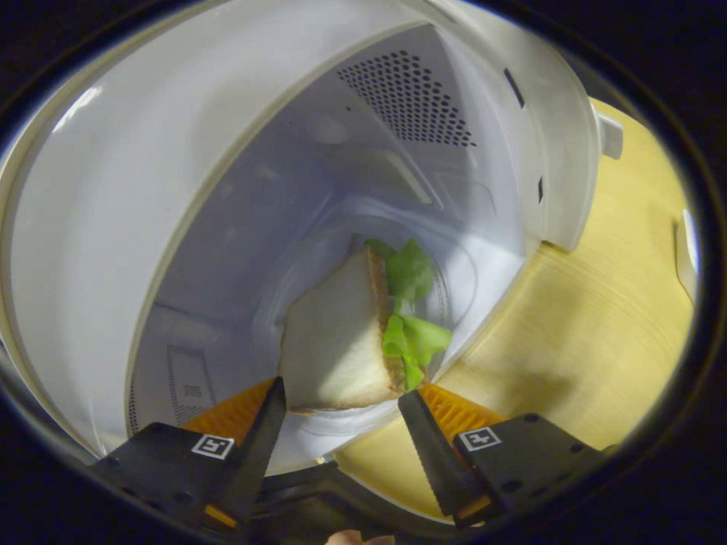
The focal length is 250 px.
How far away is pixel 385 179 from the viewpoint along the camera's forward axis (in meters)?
0.181

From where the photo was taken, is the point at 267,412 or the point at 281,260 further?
the point at 281,260

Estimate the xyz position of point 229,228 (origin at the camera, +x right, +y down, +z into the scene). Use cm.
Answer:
(-14.6, -5.6, 23.3)

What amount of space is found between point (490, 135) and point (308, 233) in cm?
24.9

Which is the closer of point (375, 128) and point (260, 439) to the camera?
point (260, 439)

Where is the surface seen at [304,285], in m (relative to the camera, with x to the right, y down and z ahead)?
(-0.063, 0.016, 0.256)

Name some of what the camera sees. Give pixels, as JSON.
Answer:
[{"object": "open white microwave oven", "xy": [100, 227]}, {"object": "sandwich", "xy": [342, 341]}]

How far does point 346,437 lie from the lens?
0.542 feet

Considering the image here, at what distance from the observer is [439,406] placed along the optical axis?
0.097 m

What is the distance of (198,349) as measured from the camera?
0.222 metres

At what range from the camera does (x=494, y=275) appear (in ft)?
0.537

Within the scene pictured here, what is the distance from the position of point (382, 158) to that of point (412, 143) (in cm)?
4.2

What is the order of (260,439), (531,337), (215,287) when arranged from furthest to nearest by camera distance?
1. (215,287)
2. (531,337)
3. (260,439)

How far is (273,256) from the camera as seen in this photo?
0.943 feet

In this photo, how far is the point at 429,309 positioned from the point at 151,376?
0.259 m

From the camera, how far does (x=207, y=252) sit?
0.733 ft

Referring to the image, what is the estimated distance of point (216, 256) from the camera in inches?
9.20

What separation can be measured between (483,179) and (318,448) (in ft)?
0.881
